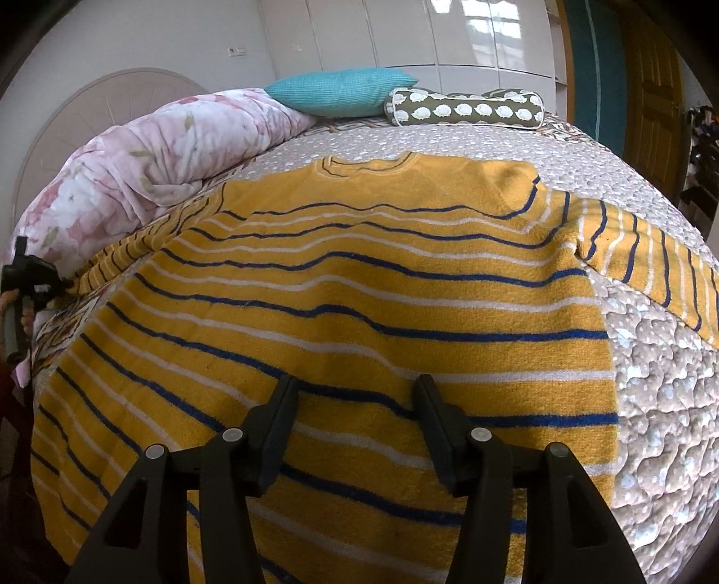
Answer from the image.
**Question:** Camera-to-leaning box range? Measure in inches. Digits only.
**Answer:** Leaning box not found.

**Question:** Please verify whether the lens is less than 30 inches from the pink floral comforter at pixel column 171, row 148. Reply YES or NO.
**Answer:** YES.

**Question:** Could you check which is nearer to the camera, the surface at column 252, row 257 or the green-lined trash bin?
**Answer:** Not in frame.

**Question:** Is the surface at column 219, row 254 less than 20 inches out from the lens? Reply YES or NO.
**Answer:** YES.

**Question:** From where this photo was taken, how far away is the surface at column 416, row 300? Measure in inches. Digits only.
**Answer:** 5.8

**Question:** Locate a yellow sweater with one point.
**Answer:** column 360, row 288

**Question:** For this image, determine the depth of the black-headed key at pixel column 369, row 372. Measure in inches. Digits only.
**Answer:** Black-headed key not visible.

